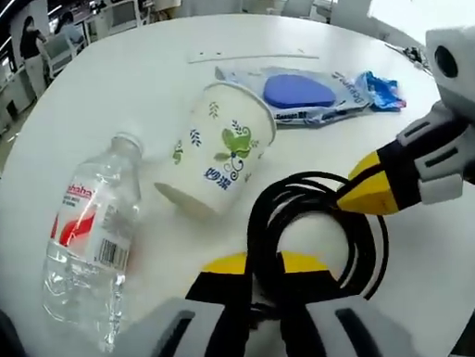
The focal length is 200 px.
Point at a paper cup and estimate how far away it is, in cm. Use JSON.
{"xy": [222, 145], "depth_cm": 11.2}
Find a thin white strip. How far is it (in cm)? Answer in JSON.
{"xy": [250, 56], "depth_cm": 33.8}
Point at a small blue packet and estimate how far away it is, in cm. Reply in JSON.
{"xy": [381, 90], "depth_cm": 31.6}
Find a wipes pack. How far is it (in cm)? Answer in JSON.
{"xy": [296, 94], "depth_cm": 24.0}
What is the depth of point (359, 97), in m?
0.262
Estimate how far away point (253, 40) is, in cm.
41.4
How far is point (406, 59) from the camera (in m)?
0.840
